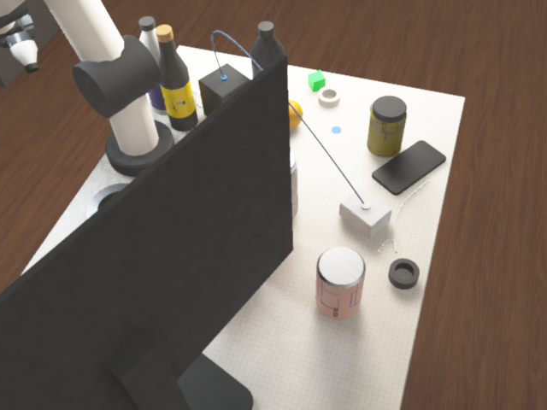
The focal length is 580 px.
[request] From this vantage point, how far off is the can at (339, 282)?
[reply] The can at (339, 282) sits about 33.5 in away.
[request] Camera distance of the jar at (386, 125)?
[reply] About 42.1 in from the camera.
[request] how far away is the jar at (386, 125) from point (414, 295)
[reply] Best guess: 12.5 in.
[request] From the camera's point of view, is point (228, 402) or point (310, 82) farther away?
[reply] My answer is point (310, 82).
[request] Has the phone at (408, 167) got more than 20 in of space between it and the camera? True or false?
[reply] true
